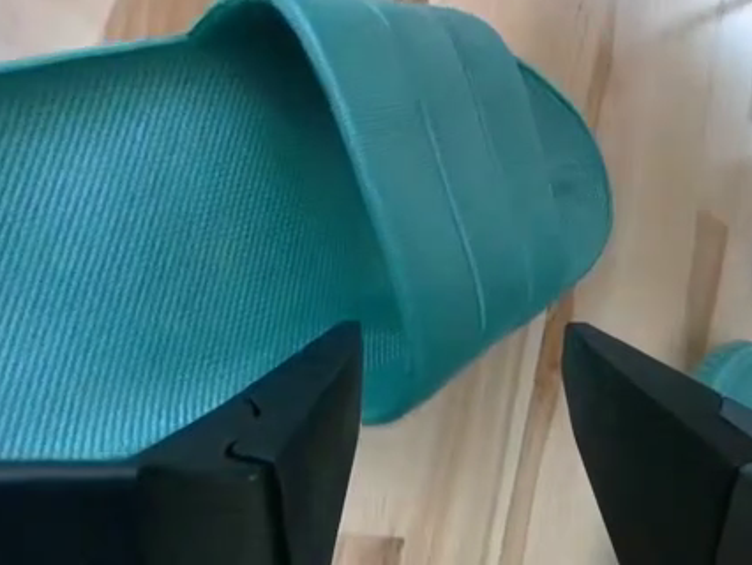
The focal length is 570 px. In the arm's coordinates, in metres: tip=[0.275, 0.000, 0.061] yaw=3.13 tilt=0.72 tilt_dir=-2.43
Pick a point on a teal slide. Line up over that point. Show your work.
Teal slide: pixel (149, 203)
Spot straight below the gripper: (433, 348)
Error right in the picture: about -0.049 m
Error up in the picture: about 0.034 m
Picture right, in the arm's axes = (cos(yaw), sin(yaw)) = (cos(3.13), sin(3.13)) = (-1.000, 0.012)
Picture up, in the arm's axes = (-sin(yaw), cos(yaw)) = (-0.012, -1.000)
Move = error right * picture right + error up * picture up = -0.049 * (-1.000, 0.012) + 0.034 * (-0.012, -1.000) = (0.049, -0.035) m
Target = tip + move = (0.275, 0.000) + (0.049, -0.035) = (0.324, -0.035) m
Distance to move = sqrt(0.049^2 + (-0.035)^2) = 0.060 m
Lined up to begin with (within 0.02 m)? 0.060 >= 0.02, so no
